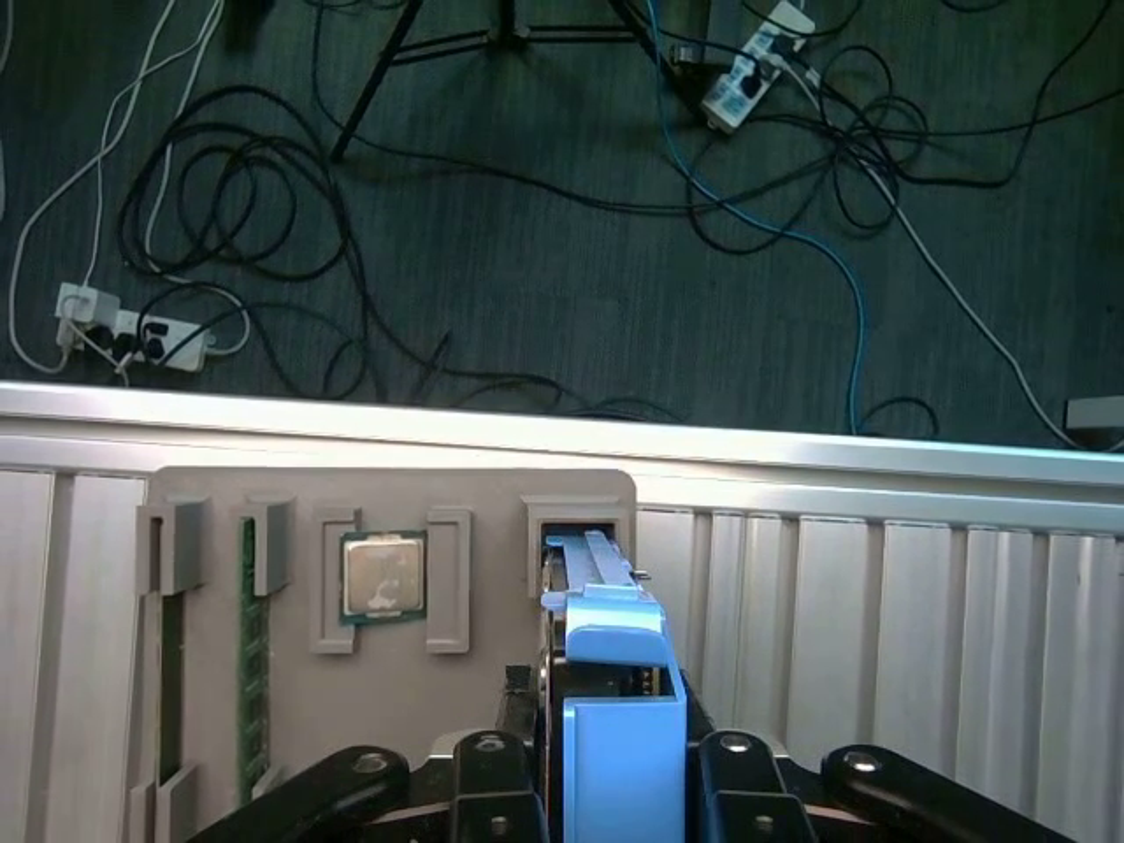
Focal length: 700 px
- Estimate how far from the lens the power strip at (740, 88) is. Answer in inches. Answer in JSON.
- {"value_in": 45.7}
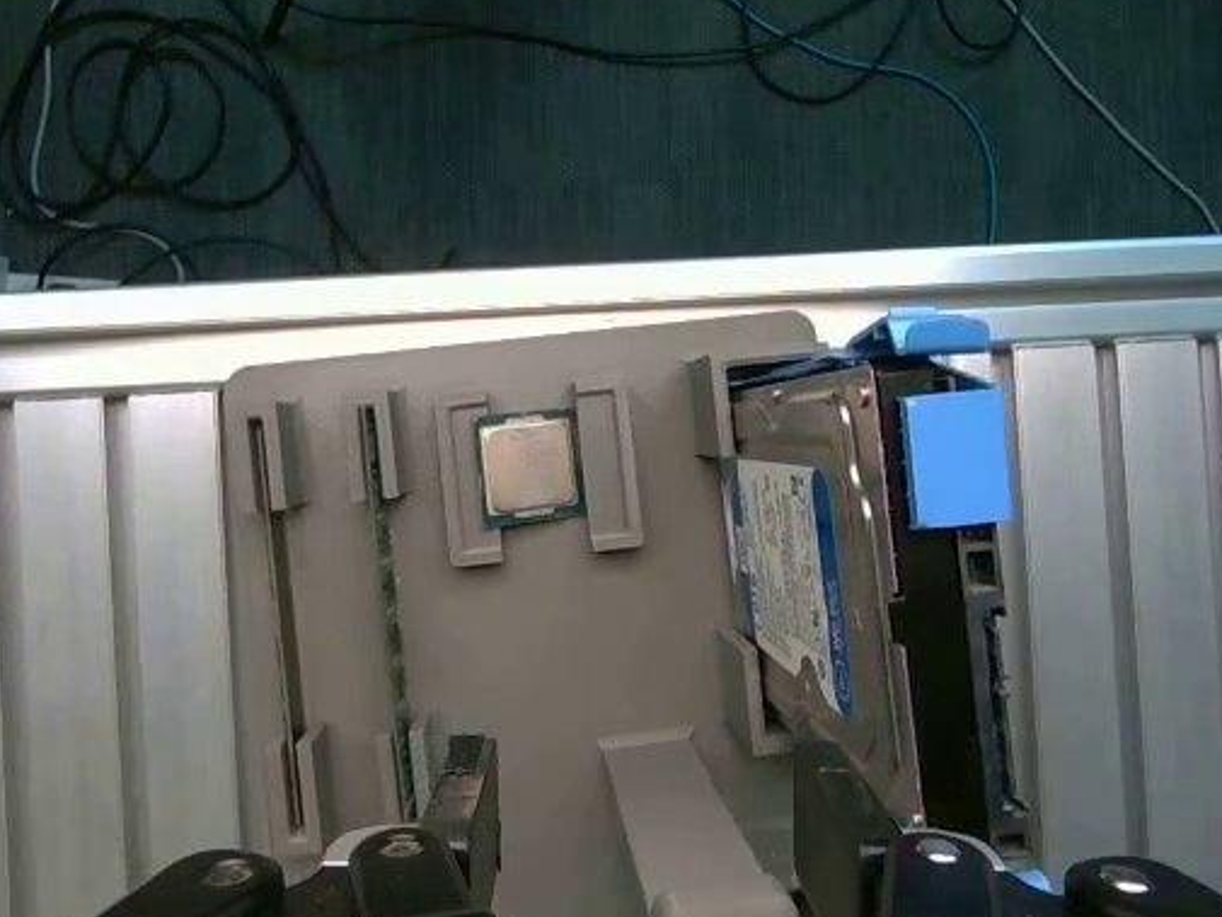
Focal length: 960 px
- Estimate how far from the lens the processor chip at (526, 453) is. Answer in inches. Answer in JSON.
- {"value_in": 12.8}
